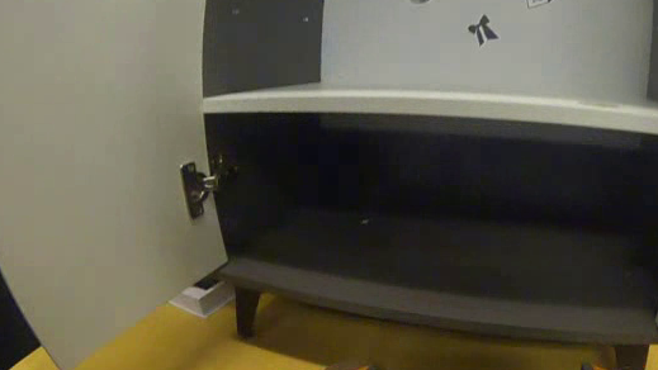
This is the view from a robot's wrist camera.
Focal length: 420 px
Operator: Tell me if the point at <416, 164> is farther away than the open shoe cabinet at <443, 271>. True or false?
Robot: True.
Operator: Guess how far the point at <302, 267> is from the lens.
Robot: I'd estimate 432 millimeters.
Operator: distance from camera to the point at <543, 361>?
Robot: It's roughly 364 millimeters from the lens.
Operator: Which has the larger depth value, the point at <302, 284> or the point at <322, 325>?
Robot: The point at <322, 325> lies farther out.
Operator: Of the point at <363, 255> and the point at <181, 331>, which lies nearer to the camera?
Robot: The point at <363, 255>.
